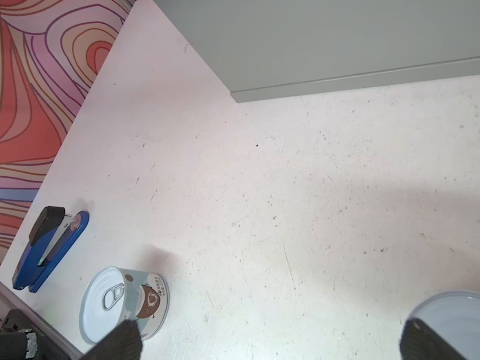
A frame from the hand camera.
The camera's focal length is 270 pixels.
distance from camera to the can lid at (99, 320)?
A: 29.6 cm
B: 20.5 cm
A
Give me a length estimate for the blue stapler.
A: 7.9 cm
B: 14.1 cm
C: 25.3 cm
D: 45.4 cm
B
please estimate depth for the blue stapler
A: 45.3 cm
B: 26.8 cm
A
